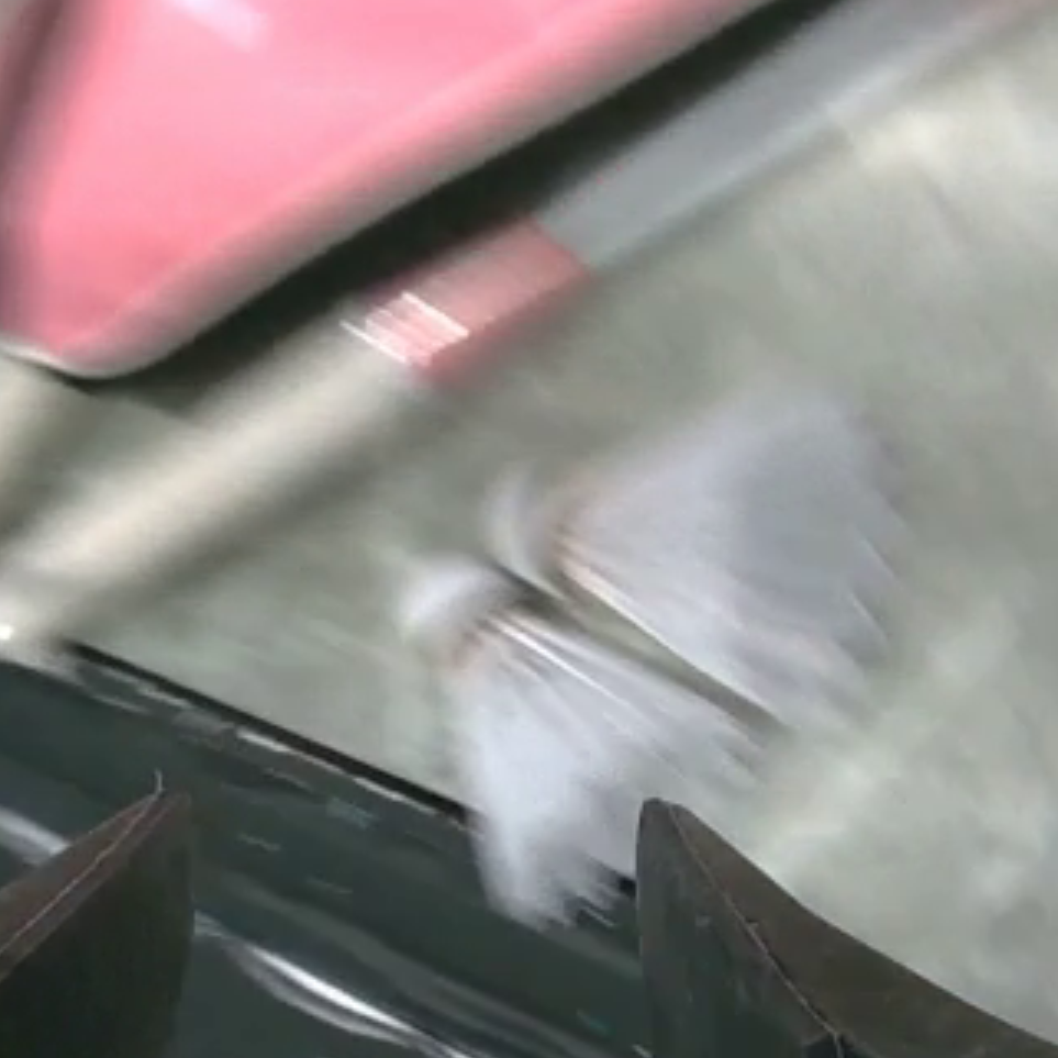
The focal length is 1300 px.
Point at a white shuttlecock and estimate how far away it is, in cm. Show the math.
Pixel: (730, 538)
Edges: (648, 637), (783, 395)
Size in pixels = sqrt((783 - 648)^2 + (637 - 395)^2) = 277 px
Real size: about 6.0 cm
Depth = focal length * real size / size in pixels = 1300 * 6.0 / 277 = 28.2 cm
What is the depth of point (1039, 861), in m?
0.264
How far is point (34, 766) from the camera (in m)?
0.408
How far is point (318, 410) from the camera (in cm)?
30.7
